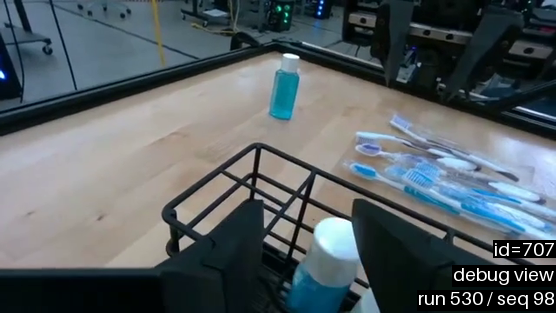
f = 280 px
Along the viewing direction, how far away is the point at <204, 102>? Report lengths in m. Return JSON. {"answer_m": 0.422}
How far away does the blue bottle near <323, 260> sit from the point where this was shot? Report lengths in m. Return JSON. {"answer_m": 0.132}
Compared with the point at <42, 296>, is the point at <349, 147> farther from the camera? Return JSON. {"answer": true}
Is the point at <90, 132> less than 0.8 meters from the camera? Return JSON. {"answer": true}
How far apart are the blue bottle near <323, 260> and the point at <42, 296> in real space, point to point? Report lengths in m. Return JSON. {"answer_m": 0.113}
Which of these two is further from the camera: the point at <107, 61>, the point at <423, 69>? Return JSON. {"answer": "point at <107, 61>"}
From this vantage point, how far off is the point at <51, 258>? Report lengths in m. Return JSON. {"answer_m": 0.192}
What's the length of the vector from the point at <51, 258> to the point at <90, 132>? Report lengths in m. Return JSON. {"answer_m": 0.168}
